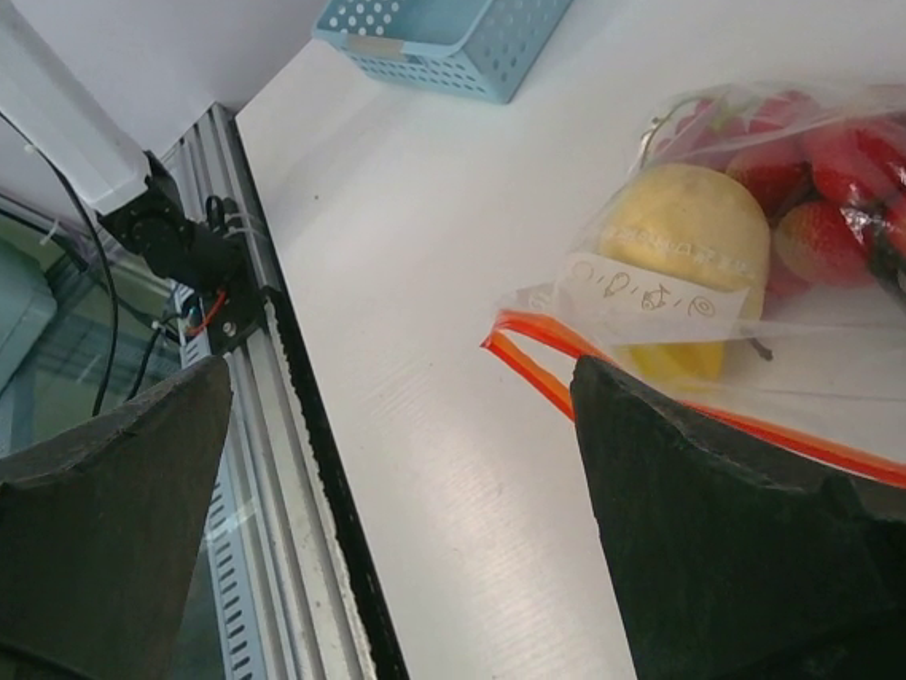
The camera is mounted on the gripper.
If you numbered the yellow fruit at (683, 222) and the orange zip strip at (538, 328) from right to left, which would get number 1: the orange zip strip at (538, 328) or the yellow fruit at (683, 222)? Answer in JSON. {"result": "the yellow fruit"}
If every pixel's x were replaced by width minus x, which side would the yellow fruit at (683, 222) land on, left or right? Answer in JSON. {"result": "left"}
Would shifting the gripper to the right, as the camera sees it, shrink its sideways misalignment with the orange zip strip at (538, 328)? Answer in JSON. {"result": "yes"}
